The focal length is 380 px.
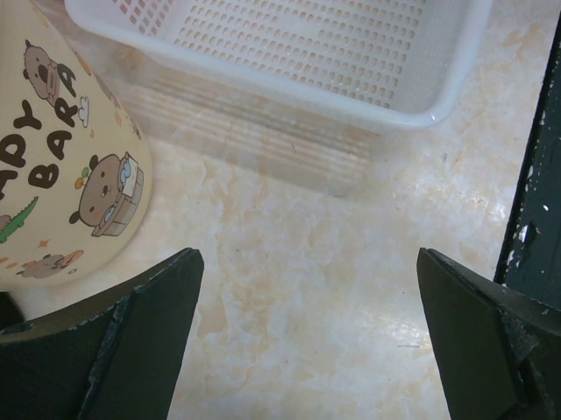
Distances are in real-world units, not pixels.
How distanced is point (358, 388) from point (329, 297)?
0.284 feet

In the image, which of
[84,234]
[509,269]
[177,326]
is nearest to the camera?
[177,326]

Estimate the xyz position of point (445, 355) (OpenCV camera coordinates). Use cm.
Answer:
(5.2, 4.6, 11.6)

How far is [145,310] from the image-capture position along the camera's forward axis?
0.336 feet

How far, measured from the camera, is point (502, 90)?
15.42 inches

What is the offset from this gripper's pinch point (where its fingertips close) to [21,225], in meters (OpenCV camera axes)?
(-0.169, -0.010, 0.093)

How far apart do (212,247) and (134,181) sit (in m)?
0.10

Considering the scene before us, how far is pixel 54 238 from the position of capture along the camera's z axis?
277mm

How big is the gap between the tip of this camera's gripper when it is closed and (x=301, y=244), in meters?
0.23

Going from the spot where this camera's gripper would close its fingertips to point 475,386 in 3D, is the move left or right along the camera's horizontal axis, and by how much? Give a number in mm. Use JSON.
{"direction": "right", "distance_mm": 39}

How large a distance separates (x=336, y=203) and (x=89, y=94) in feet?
0.76

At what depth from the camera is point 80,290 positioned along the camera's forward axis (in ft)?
1.27

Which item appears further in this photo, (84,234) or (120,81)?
(120,81)

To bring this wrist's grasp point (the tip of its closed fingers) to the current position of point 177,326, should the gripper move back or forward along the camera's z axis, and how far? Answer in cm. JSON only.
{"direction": "back", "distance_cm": 2.2}

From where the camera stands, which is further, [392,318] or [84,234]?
[392,318]

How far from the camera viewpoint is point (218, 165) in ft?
1.33

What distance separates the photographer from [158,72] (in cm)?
43.7

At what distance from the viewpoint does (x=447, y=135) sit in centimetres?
38.7

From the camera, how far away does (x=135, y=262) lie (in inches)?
15.33

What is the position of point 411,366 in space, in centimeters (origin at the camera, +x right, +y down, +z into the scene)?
(12.1, 14.4, 34.0)

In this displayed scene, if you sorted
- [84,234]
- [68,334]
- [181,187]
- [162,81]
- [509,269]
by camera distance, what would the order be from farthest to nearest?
1. [162,81]
2. [181,187]
3. [509,269]
4. [84,234]
5. [68,334]

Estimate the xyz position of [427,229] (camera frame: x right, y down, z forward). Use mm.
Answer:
(146, 20, 367)

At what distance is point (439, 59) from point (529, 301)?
0.30 meters

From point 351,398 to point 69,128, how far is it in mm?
312

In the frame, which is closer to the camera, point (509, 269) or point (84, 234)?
point (84, 234)

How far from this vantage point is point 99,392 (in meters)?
0.08

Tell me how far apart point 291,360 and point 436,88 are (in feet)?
0.90
